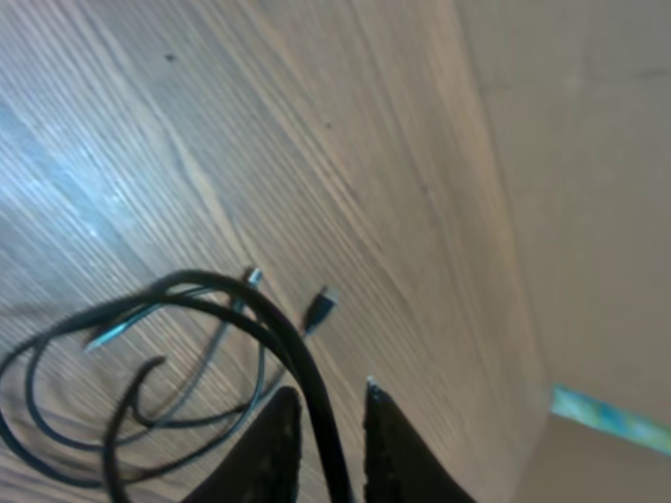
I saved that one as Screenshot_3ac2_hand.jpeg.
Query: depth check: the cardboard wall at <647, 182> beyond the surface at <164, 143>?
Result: Yes
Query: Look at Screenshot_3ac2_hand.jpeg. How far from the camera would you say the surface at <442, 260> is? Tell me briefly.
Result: 571 millimetres or so.
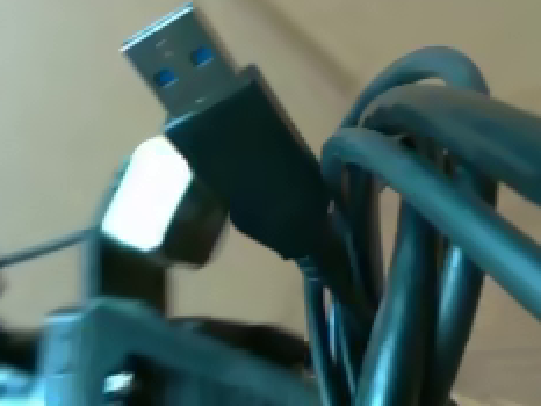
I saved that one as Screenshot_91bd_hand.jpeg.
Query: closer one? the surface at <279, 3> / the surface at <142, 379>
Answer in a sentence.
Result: I'd say the surface at <142, 379>.
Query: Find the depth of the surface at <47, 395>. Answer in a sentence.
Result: It's roughly 231 millimetres from the lens.
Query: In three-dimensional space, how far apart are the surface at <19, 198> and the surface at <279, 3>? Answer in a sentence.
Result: It's about 429 millimetres.
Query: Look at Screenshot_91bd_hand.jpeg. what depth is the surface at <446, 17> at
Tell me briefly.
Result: Close to 843 millimetres.
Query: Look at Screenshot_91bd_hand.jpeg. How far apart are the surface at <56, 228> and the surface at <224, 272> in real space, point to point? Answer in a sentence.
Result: I'd say 230 millimetres.
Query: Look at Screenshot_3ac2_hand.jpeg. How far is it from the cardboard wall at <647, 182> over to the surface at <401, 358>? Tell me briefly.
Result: Around 356 millimetres.
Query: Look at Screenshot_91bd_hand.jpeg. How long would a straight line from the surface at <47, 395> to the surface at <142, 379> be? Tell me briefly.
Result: 29 millimetres
